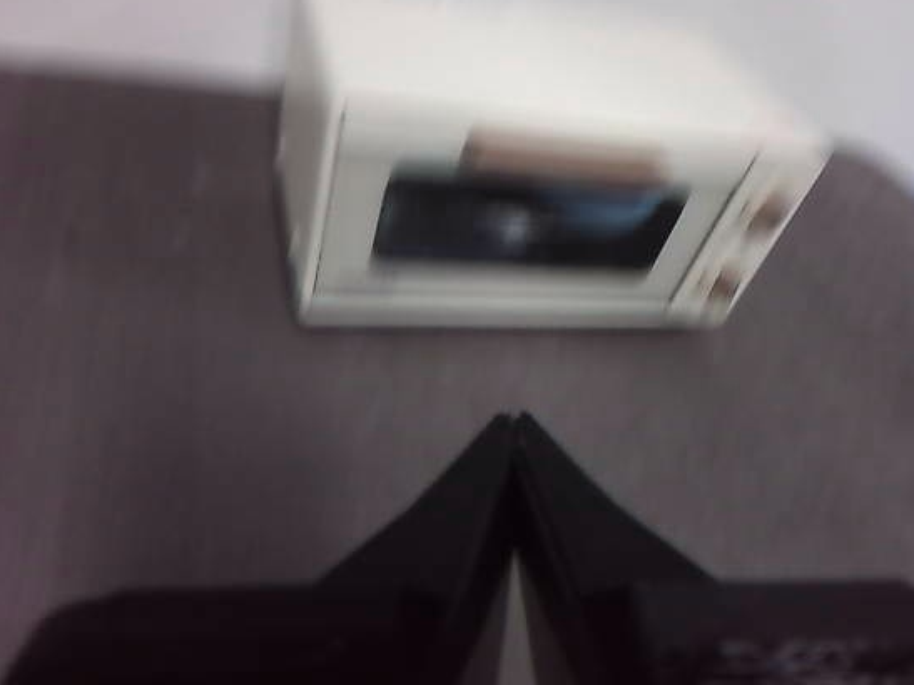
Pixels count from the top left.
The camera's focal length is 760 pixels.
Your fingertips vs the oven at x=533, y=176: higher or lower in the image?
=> The fingertips are lower in the image.
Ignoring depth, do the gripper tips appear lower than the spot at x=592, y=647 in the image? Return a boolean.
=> False.
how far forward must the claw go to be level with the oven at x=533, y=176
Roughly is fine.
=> 0.38 m ahead.
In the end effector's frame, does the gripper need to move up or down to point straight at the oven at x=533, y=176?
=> The gripper should go down.
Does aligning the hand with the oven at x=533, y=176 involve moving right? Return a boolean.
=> true
